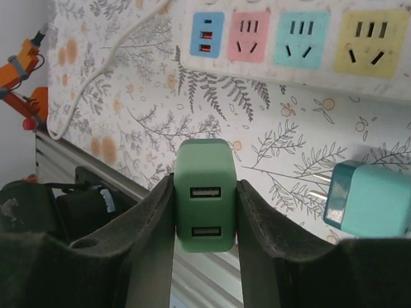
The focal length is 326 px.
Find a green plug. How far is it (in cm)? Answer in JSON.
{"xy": [204, 221], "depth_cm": 13.1}
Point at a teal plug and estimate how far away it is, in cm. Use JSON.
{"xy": [371, 195], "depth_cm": 18.3}
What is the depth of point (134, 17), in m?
0.378
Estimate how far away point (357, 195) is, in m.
0.188
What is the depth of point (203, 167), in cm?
13.0
